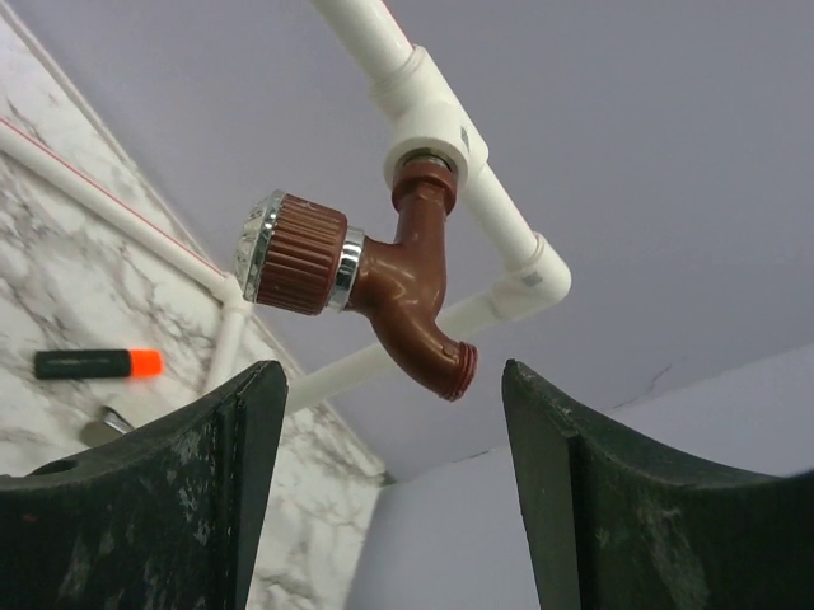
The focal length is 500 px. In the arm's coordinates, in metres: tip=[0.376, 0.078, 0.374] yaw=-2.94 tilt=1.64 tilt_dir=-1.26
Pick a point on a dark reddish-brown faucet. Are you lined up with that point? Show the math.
Dark reddish-brown faucet: at (300, 261)
Where the gripper would land, going straight down: left of the image
Gap right in the image ≈ -0.036 m, ignoring height (the point only appears right of the landing spot because of the viewpoint)
Gap up in the image ≈ 0.024 m
Image right, in the arm's axes = (cos(yaw), sin(yaw)) = (cos(-2.94), sin(-2.94)) = (-0.980, -0.200)
Image up, in the arm's axes = (-sin(yaw), cos(yaw)) = (0.200, -0.980)
Move = gap right × image right + gap up × image up = -0.036 × (-0.980, -0.200) + 0.024 × (0.200, -0.980) = (0.040, -0.016) m
New position = tip + move = (0.376, 0.078) + (0.040, -0.016) = (0.416, 0.062) m
Length of the move = √(0.040² + (-0.016)²) = 0.043 m
Lined up (within 0.02 m)? 0.043 ≥ 0.02, so no
